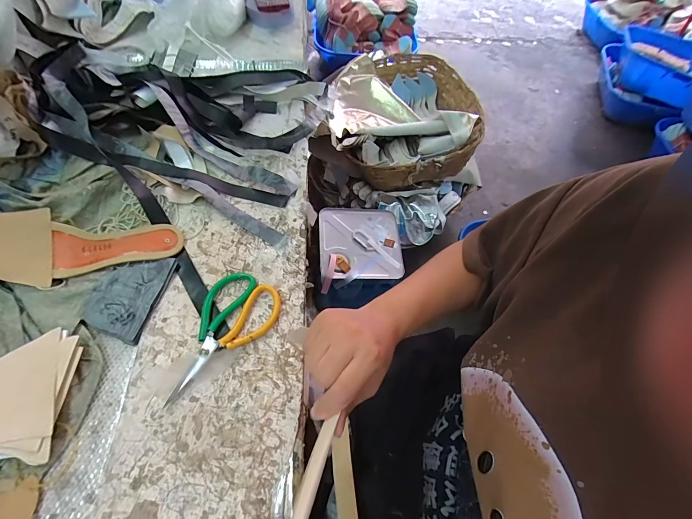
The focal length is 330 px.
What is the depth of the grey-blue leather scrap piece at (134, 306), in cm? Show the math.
Endpoints: (173, 258), (127, 344)
True span ~ 13.7 cm
Span in pixels = sqrt((173 - 127)**2 + (344 - 258)**2) = 98 px
Distance from the camera = focal length * true span / span in pixels = 330 * 13.7 / 98 = 46.1 cm
